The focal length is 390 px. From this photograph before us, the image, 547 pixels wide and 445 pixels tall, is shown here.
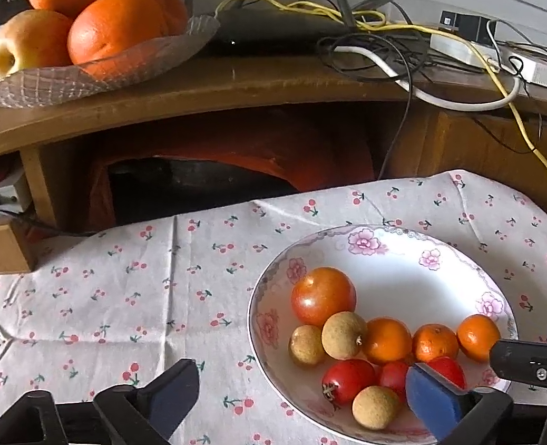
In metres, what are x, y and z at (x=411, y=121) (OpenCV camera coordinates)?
(0.163, -0.127, 0.447)

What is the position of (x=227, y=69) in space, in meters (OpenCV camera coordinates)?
(-0.044, -0.144, 0.348)

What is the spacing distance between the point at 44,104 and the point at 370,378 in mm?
324

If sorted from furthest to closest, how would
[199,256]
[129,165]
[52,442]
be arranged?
1. [129,165]
2. [199,256]
3. [52,442]

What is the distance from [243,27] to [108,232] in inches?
10.64

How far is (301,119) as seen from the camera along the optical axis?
463 mm

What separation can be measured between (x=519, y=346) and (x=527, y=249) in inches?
9.18

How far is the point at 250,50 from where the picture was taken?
1.322 ft

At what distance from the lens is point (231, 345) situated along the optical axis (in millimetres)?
266

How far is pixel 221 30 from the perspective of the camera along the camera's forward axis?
411 millimetres

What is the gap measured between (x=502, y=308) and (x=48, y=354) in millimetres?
339

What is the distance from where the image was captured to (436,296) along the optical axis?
28.4cm

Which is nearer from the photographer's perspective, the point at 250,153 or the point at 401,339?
the point at 401,339

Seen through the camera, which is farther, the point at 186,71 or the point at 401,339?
the point at 186,71

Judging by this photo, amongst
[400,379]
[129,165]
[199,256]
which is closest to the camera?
[400,379]

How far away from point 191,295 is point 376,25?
1.298ft

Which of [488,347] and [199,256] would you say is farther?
[199,256]

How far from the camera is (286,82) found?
0.319 metres

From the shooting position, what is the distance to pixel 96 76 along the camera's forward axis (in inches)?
10.69

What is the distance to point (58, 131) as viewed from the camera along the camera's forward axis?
0.945ft

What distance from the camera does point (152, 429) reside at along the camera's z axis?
0.246 feet

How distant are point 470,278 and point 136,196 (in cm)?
34.6

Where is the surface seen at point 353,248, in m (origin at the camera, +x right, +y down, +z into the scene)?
(0.064, 0.020, 0.311)
